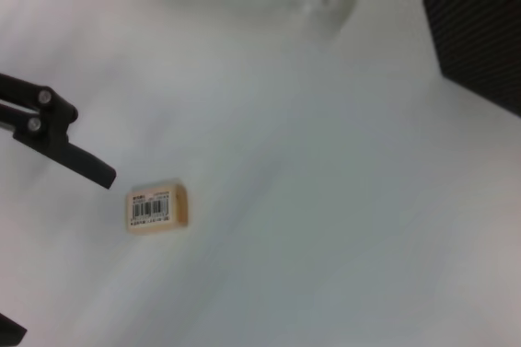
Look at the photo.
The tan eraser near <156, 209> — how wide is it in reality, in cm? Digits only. 2.6
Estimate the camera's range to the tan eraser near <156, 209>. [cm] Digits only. 31.0
